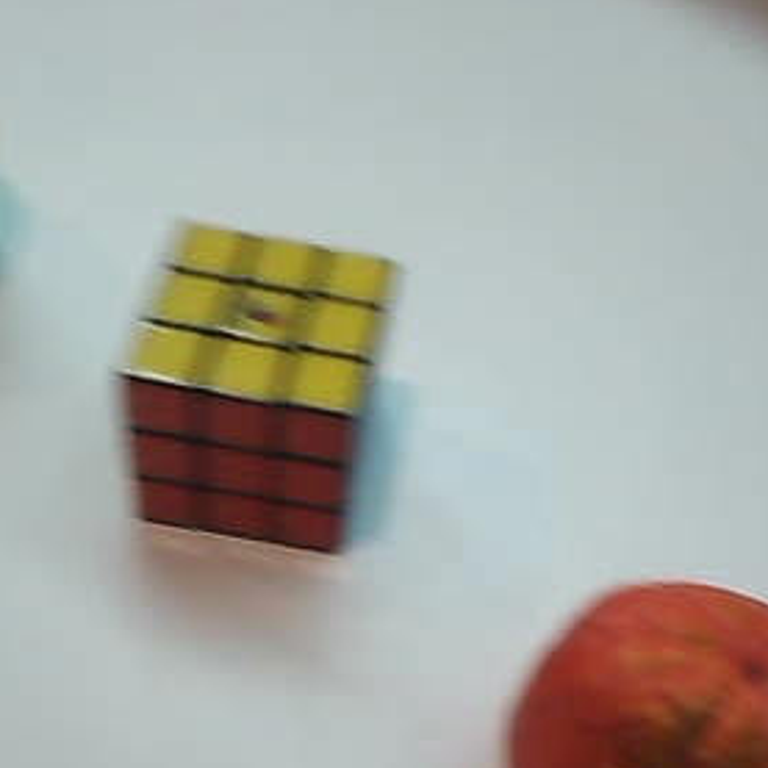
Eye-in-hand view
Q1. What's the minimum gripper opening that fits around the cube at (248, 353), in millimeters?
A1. My estimate is 62 millimeters.

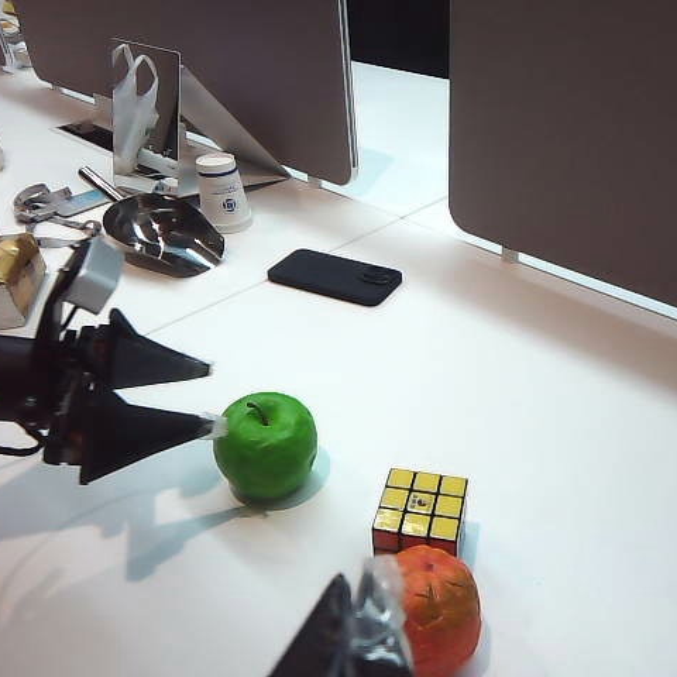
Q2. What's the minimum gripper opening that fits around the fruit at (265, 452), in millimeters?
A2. My estimate is 77 millimeters.

